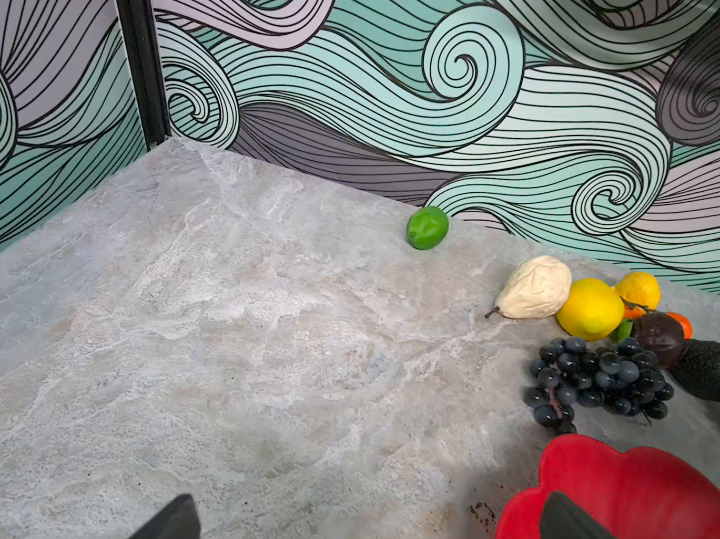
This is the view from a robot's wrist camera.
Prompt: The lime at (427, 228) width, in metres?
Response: ~0.061 metres

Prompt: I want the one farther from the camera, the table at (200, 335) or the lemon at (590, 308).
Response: the lemon

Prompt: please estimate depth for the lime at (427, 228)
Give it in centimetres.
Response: ~47.7 centimetres

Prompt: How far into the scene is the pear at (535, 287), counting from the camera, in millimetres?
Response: ~419 millimetres

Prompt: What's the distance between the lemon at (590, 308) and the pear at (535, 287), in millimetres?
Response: ~69 millimetres

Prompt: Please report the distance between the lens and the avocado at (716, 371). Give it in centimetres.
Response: ~39.0 centimetres

